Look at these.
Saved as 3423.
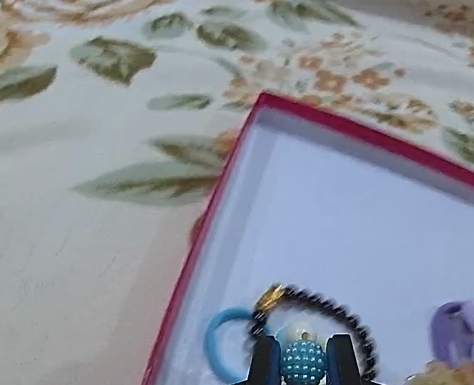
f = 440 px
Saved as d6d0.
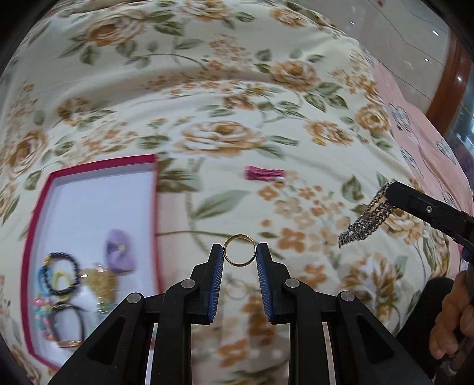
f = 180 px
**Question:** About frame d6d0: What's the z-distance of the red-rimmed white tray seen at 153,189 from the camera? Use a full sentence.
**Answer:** The camera sees the red-rimmed white tray seen at 153,189 at a depth of 20.2 cm.

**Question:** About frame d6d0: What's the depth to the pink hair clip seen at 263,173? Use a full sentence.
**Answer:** By my estimate, the pink hair clip seen at 263,173 is 26.4 cm from the camera.

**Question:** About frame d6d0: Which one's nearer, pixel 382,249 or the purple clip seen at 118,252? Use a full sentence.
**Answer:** Between pixel 382,249 and the purple clip seen at 118,252, the one that comes first in depth is the purple clip seen at 118,252.

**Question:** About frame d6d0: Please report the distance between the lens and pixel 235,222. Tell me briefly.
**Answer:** The camera's distance to pixel 235,222 comes out to 21.9 cm.

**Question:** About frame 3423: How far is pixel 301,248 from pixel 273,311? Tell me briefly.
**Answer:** Straight-line distance, pixel 301,248 to pixel 273,311: 4.7 cm.

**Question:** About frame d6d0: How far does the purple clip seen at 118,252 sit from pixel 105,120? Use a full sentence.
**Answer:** The Euclidean distance from pixel 105,120 to the purple clip seen at 118,252 measures 34.8 cm.

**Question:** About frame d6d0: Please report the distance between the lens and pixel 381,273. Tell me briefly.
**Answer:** The camera sees pixel 381,273 at a depth of 17.8 cm.

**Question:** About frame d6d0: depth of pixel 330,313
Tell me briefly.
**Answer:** Pixel 330,313 has a depth from the camera of 6.1 cm.

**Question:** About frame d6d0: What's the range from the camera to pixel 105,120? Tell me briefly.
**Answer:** The z-distance from the camera to pixel 105,120 is 31.1 cm.

